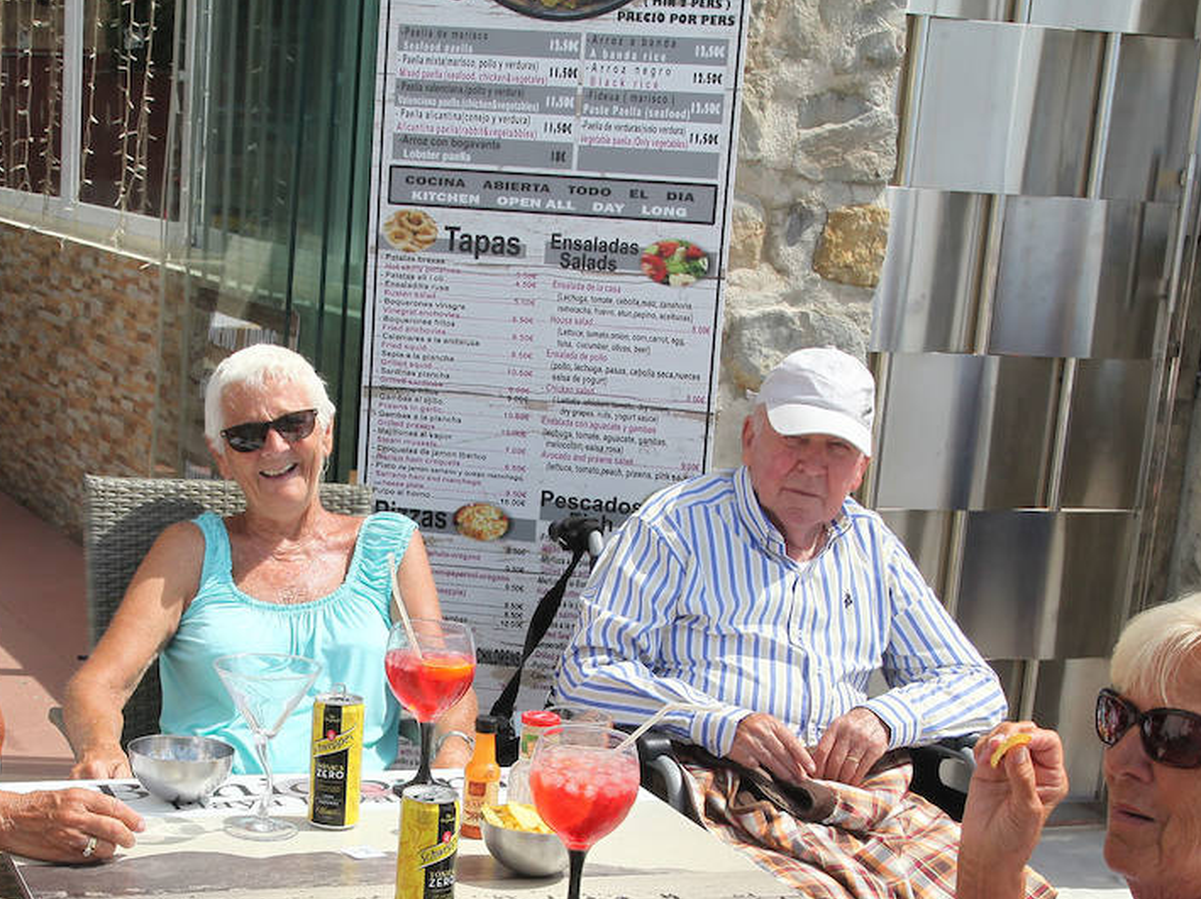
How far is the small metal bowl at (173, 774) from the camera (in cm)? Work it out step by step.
Edges: (128, 757), (233, 757)
Real size ~ 13.4 cm
Size in the image = 233 - 128 = 105 px
Focal length ~ 1980 px
Distance from the camera = focal length * real size / size in the image = 1980 * 13.4 / 105 = 252.7 cm
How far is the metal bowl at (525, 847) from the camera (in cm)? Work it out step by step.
Edges: (483, 829), (567, 867)
Real size ~ 11.0 cm
Size in the image = sqrt((567 - 483)**2 + (867 - 829)**2) = 92 px
Distance from the camera = focal length * real size / size in the image = 1980 * 11.0 / 92 = 236.7 cm
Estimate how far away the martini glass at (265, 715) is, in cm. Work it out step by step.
Edges: (266, 654), (266, 840)
Real size ~ 23.2 cm
Size in the image = 840 - 654 = 186 px
Distance from the camera = focal length * real size / size in the image = 1980 * 23.2 / 186 = 247.0 cm
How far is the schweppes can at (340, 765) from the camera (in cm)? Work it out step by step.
Edges: (340, 685), (333, 829)
Real size ~ 18.0 cm
Size in the image = sqrt((340 - 333)**2 + (829 - 685)**2) = 144 px
Distance from the camera = focal length * real size / size in the image = 1980 * 18.0 / 144 = 247.5 cm
